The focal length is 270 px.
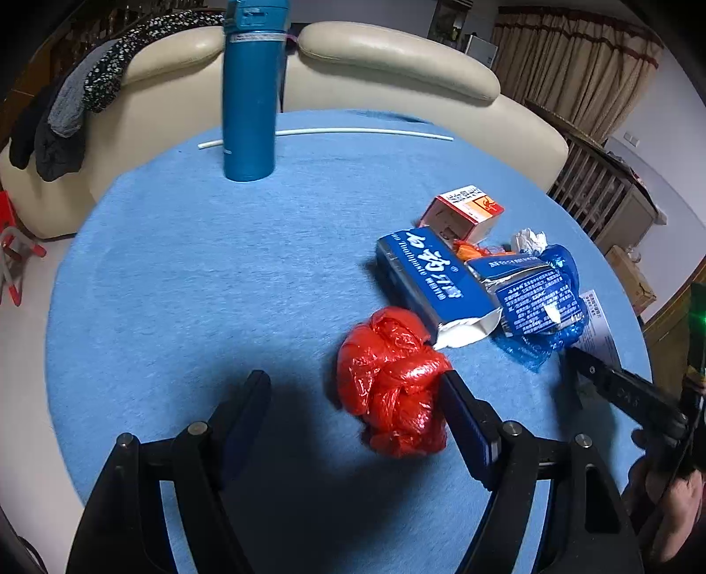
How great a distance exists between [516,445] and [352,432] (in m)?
0.09

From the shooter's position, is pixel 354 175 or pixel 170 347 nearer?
pixel 170 347

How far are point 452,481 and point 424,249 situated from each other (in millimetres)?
153

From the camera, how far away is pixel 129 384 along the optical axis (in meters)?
0.12

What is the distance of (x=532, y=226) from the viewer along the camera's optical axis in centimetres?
37.3

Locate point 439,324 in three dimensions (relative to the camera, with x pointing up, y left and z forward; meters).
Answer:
(-0.012, -0.049, 0.146)

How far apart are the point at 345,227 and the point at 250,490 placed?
219 mm

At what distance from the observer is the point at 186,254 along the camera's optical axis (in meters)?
0.19

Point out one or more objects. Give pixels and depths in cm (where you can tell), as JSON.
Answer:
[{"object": "tall blue flask", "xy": [249, 88], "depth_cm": 18.4}, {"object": "round blue table", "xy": [199, 274], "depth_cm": 18.1}, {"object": "crumpled red plastic bag", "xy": [393, 389], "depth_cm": 11.4}, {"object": "cream sofa", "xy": [388, 58]}, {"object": "thin white rod", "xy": [326, 130], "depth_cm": 42.3}, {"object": "torn blue carton", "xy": [437, 283], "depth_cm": 16.4}]

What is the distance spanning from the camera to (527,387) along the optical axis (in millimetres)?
173

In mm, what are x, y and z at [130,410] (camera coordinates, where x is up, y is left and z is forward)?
(-64, 132, 112)

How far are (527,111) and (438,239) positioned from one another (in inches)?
31.88

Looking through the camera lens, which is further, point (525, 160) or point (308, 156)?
point (525, 160)

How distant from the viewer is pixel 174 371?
0.14 metres

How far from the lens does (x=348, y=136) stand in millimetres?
431

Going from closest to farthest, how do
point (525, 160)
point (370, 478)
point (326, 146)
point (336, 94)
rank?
1. point (370, 478)
2. point (326, 146)
3. point (336, 94)
4. point (525, 160)

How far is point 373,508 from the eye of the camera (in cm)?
11.2

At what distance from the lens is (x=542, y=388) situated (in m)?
0.17
